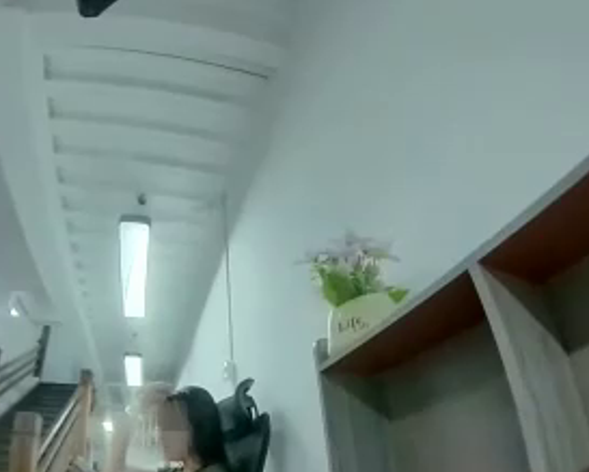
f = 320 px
The 3D distance between the surface at x=318, y=363 and the surface at x=85, y=296 comes to 10.5 feet.
The estimated depth of the surface at x=85, y=296 from the camera is 9.4 feet.
How much farther the surface at x=229, y=139 is than the surface at x=318, y=363 from the camera: 5.3 feet.
Taking depth into account, the surface at x=61, y=272 and the surface at x=229, y=139 are 5.6 feet apart.
As the crow flies, the surface at x=121, y=171 to the surface at x=100, y=248 is 2.7 feet.
Depth comparison of the surface at x=434, y=330 and the surface at x=121, y=171: the farther is the surface at x=121, y=171.
